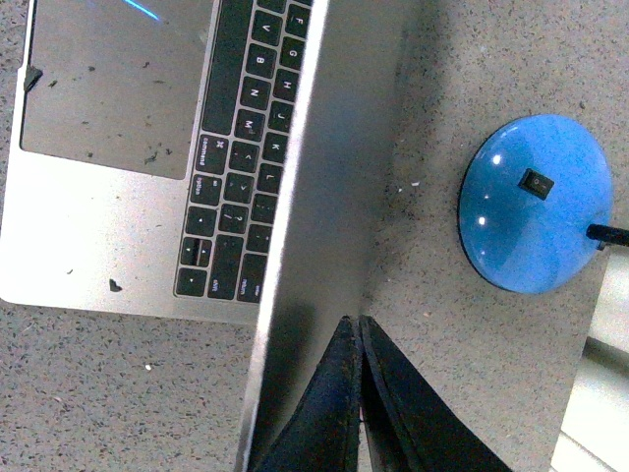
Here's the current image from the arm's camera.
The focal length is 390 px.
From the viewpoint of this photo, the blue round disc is 279 millimeters away.
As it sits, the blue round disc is 35 millimeters tall.
